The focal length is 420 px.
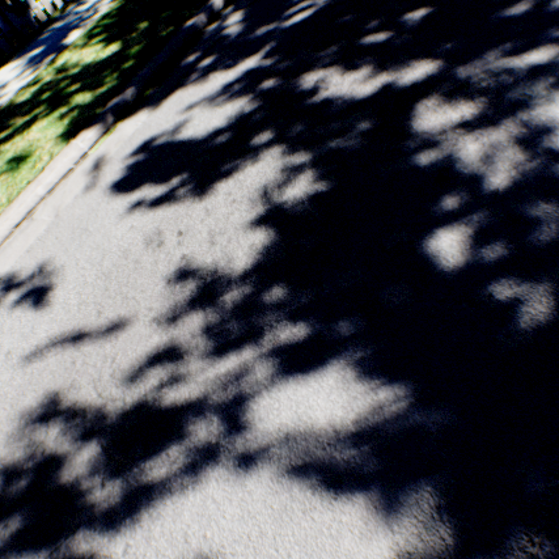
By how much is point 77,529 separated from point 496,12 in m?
4.45

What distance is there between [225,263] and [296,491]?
149 centimetres

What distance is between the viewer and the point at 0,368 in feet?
9.66

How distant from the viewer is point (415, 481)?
173 centimetres

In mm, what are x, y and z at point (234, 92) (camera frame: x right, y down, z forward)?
(-409, -1708, 3961)

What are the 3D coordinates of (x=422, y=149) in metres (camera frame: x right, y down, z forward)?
(0.93, -0.83, 2.78)

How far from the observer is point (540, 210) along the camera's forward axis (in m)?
2.26

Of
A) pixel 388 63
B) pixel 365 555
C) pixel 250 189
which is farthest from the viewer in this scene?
pixel 388 63

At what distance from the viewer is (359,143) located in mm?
3017

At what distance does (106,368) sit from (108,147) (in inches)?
98.2

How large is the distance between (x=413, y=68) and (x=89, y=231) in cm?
286

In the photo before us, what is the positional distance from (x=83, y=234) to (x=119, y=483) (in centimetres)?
214

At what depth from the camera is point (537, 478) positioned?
63.1 inches

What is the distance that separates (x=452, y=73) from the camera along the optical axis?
3.10 metres

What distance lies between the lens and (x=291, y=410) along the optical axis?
6.81ft

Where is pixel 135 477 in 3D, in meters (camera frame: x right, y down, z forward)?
(-0.76, 1.04, 2.14)

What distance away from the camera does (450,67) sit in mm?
3147

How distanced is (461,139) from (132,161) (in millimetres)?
2757

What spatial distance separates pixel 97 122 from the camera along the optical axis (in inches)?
169

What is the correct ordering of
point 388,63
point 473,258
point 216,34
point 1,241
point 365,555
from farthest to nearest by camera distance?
1. point 216,34
2. point 1,241
3. point 388,63
4. point 473,258
5. point 365,555

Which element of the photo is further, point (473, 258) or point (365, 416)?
point (473, 258)

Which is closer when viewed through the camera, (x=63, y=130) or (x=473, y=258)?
(x=473, y=258)

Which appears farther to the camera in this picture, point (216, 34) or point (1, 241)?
point (216, 34)
